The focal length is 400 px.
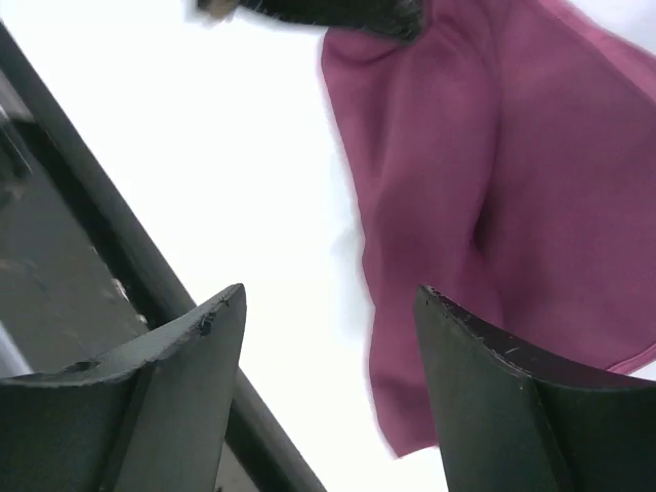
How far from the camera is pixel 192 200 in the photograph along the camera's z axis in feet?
0.842

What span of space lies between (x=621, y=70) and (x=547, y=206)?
0.230 ft

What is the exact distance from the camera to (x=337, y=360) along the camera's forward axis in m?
0.245

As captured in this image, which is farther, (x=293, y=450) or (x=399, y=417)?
(x=293, y=450)

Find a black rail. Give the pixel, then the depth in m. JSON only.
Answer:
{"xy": [139, 242], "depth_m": 0.272}

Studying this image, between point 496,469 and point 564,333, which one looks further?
point 564,333

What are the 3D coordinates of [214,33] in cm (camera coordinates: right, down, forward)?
(-7.0, -12.7, 23.9)

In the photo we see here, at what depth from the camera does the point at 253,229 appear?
24.9cm

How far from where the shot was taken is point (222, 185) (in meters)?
0.250

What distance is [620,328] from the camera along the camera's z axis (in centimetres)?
19.8

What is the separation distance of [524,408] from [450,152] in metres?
0.145

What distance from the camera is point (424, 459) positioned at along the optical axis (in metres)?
0.239

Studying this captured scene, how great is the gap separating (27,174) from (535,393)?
34.1 centimetres

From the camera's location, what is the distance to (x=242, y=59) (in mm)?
237

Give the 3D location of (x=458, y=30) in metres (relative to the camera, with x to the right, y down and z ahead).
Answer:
(0.063, -0.105, 0.194)

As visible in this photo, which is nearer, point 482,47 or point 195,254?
point 482,47

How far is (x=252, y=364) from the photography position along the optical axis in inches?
10.33

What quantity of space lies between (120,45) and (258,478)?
30.1 cm
